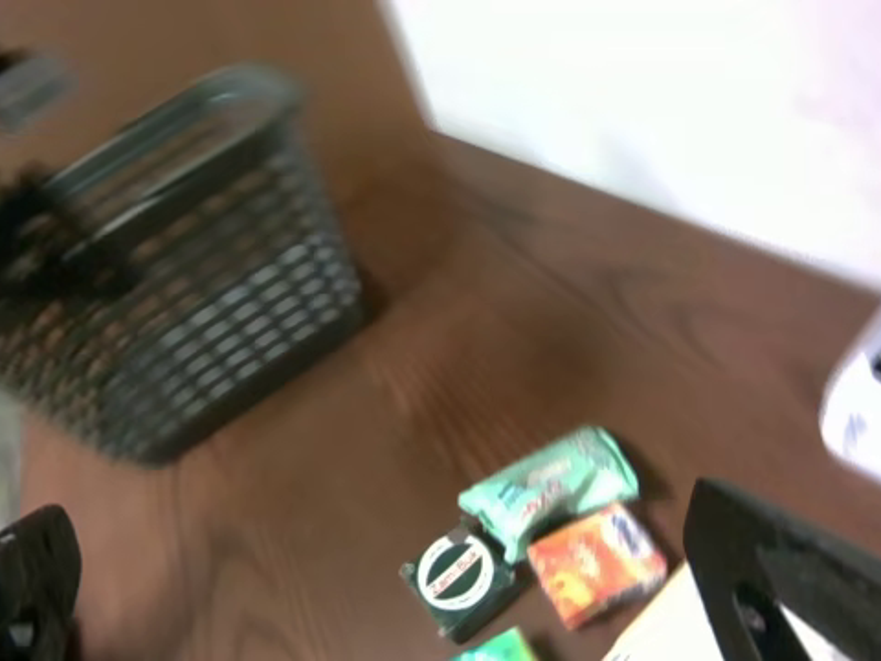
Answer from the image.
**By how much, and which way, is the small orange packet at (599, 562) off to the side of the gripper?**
Right 147 mm.

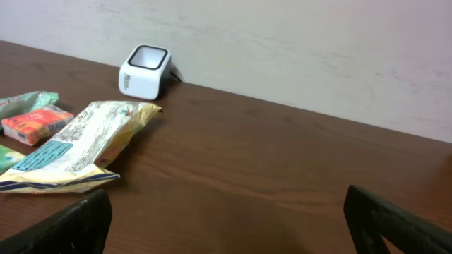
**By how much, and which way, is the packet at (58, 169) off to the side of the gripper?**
Left 178 mm.

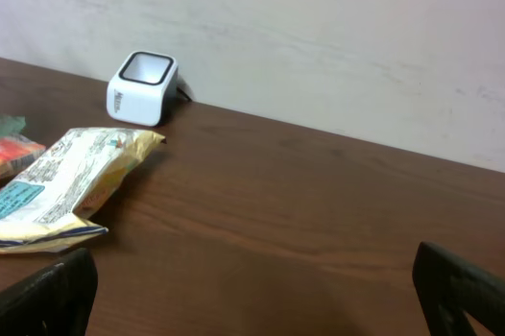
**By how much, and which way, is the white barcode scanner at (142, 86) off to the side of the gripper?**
Left 170 mm.

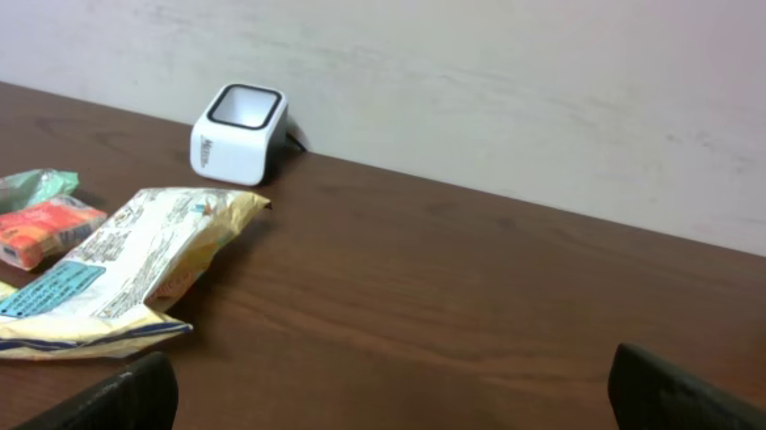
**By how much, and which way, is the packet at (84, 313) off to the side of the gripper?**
Left 176 mm.

